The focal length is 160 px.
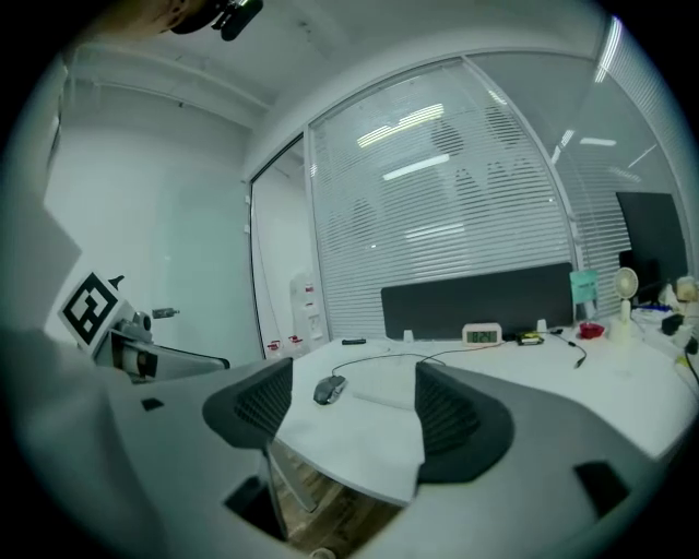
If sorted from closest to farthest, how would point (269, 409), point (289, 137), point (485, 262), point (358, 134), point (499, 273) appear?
point (269, 409), point (499, 273), point (485, 262), point (358, 134), point (289, 137)

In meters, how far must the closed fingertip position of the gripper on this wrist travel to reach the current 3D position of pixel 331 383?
0.350

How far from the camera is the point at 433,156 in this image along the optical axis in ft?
2.089

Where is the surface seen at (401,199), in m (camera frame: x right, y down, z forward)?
(0.240, -0.397, 0.730)

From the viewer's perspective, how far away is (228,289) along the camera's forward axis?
49.54 inches

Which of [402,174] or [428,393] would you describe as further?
[402,174]

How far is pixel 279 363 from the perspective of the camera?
82 millimetres

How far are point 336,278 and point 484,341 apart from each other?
29.50 inches

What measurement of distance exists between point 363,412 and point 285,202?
8.850ft

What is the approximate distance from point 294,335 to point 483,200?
2258 millimetres

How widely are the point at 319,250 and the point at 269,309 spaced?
50.06 inches

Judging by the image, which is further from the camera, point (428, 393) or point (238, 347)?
point (238, 347)

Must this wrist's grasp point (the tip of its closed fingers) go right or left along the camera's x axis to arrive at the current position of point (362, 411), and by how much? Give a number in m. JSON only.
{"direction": "right", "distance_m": 0.029}

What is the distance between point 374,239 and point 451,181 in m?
0.458

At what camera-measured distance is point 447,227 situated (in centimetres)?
62.8

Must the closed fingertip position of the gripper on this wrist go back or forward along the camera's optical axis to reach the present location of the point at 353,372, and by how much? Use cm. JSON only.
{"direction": "forward", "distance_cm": 37.9}

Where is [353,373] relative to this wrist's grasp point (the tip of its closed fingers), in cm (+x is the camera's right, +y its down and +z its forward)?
(1.2, 24.0, 37.2)

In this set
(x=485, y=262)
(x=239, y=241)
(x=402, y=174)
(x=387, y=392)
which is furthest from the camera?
(x=239, y=241)

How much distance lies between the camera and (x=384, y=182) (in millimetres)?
771

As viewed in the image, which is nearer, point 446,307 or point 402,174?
point 446,307

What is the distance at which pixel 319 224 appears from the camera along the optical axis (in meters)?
0.990

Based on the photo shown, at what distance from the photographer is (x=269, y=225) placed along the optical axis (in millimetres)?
2005

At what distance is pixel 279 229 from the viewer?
6.976 ft

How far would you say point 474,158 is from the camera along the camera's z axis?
537 millimetres

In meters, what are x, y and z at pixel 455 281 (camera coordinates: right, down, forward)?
(0.394, 0.000, 0.562)

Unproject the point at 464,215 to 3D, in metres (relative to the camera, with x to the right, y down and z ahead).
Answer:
(0.474, -0.276, 0.586)

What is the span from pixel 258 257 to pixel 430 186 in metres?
1.898
